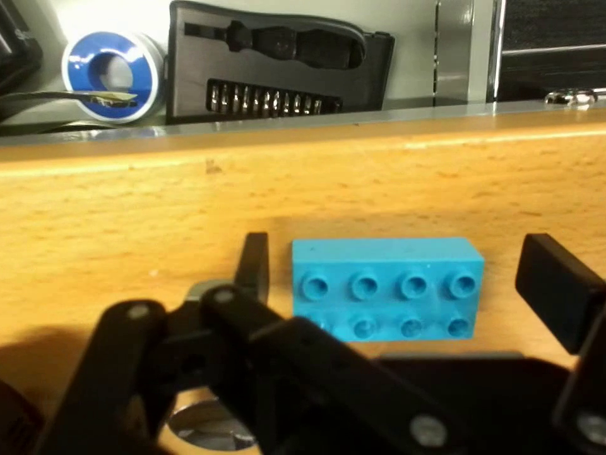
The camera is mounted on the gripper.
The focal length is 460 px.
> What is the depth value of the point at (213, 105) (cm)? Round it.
31cm
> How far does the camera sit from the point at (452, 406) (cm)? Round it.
8cm
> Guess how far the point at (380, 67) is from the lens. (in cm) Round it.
30cm
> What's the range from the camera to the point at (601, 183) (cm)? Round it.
17cm
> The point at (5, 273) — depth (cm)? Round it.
17cm
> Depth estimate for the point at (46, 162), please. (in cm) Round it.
16cm
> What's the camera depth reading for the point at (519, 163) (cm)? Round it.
16cm
